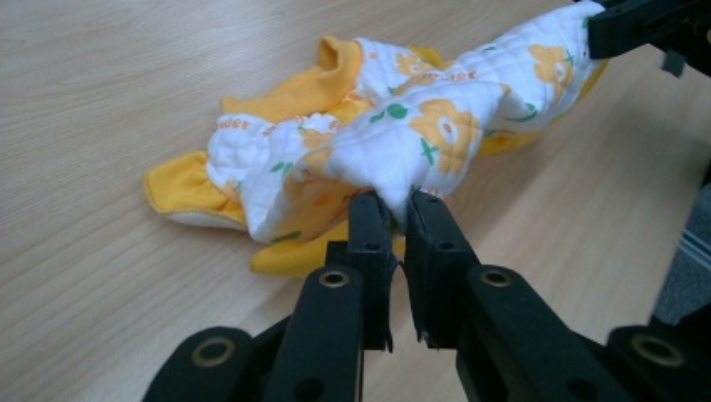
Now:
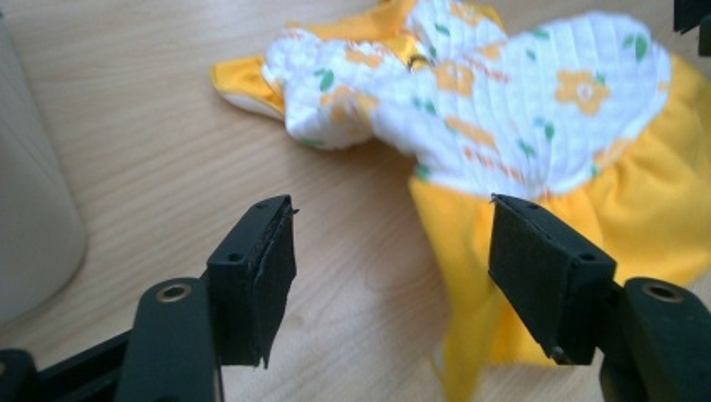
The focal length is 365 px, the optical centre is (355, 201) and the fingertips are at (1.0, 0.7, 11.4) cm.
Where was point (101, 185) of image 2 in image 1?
out of view
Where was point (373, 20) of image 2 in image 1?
[320, 88]
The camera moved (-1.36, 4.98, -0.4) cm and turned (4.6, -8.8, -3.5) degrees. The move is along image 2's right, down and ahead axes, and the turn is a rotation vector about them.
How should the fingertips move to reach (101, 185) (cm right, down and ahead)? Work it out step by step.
In image 1: out of view, so can't triangulate
Estimated depth ~ 19.1 cm
Right of the camera = (x - centre x) * depth / focal length = (101 - 355) * 19.1 / 365 = -13.3 cm
Down from the camera = (y - centre y) * depth / focal length = (185 - 201) * 19.1 / 365 = -0.8 cm
From the fingertips = (right, down, depth) - fingertips = (-13.3, -0.8, 19.1) - (1.0, 0.7, 11.4) = (-14.3, -1.5, 7.7) cm
Between the fingers? no
